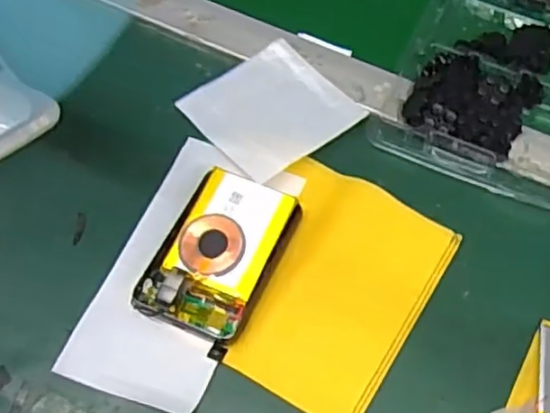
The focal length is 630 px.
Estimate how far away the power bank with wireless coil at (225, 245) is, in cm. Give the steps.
Endpoints: (253, 182), (178, 326)
True size ~ 10.4 cm
Apparent size = sqrt((253 - 178)**2 + (326 - 182)**2) = 162 px
Depth = focal length * true size / apparent size = 630 * 10.4 / 162 = 40.4 cm
